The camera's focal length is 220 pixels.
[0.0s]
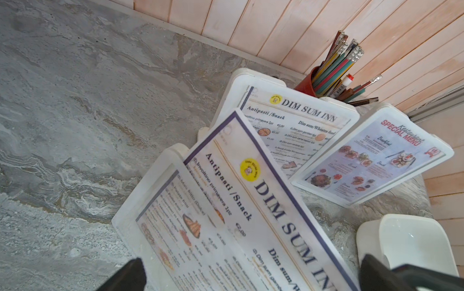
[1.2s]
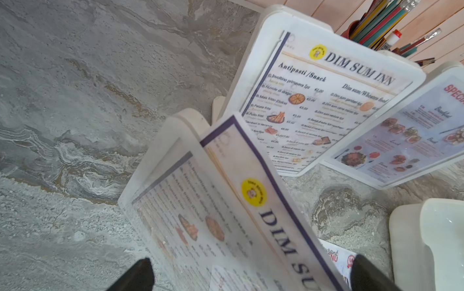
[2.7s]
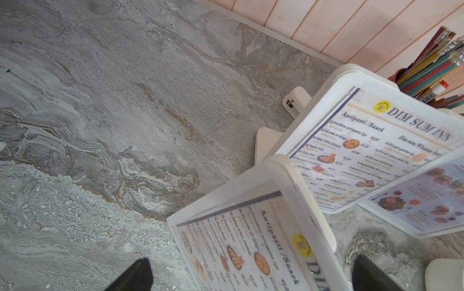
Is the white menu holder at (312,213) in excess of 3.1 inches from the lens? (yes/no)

yes

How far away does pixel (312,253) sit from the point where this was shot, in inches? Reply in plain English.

Seen from the camera, pixel (312,253) lies at a depth of 4.5 inches.

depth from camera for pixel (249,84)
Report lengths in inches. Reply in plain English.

The range from the camera to pixel (249,84) is 14.7 inches.

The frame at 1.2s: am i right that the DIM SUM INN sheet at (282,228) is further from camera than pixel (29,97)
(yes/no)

no

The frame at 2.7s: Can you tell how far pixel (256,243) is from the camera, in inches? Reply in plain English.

The distance from the camera to pixel (256,243) is 6.0 inches.

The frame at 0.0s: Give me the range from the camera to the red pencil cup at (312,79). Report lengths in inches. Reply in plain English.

The red pencil cup at (312,79) sits 15.6 inches from the camera.

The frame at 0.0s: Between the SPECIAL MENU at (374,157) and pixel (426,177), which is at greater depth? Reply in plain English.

Of the pair the SPECIAL MENU at (374,157) and pixel (426,177), the one farther out is pixel (426,177).

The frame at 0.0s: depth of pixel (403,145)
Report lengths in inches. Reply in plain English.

The camera depth at pixel (403,145) is 12.5 inches.

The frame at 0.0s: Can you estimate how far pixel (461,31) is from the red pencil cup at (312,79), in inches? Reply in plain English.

The red pencil cup at (312,79) and pixel (461,31) are 15.0 inches apart.

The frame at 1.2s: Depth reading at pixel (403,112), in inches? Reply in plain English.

The range from the camera to pixel (403,112) is 10.2 inches.

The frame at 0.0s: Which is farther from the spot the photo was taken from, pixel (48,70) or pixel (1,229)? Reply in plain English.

Comparing pixel (1,229) and pixel (48,70), the more distant object is pixel (48,70).

